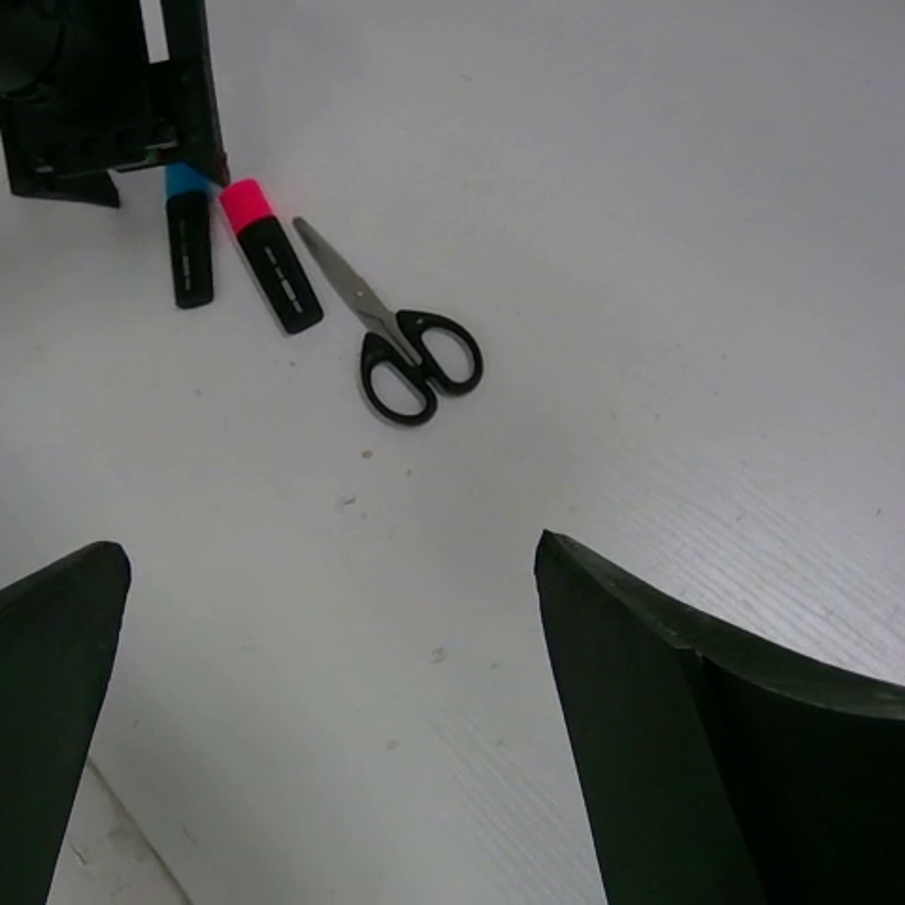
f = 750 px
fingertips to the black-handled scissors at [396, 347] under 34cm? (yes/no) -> yes
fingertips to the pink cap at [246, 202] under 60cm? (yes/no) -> yes
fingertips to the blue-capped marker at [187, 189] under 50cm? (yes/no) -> yes
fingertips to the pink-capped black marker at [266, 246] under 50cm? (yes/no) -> yes
